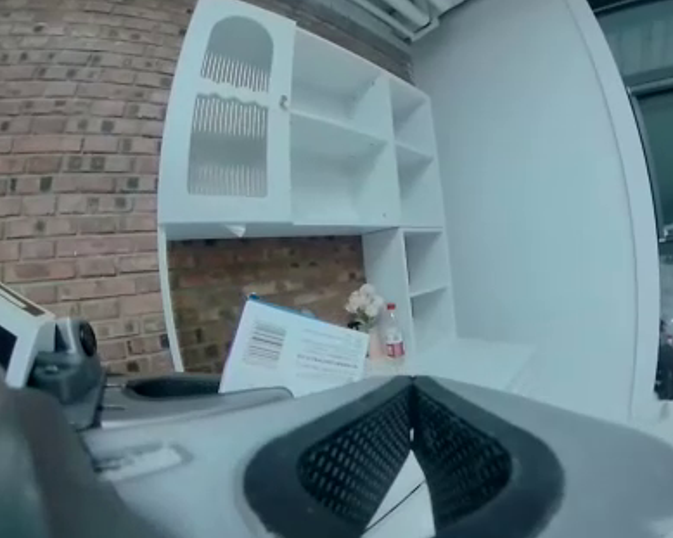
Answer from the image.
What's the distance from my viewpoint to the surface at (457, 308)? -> around 134.4 centimetres
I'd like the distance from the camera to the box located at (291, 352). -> around 16.5 centimetres
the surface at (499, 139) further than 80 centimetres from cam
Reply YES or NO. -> YES
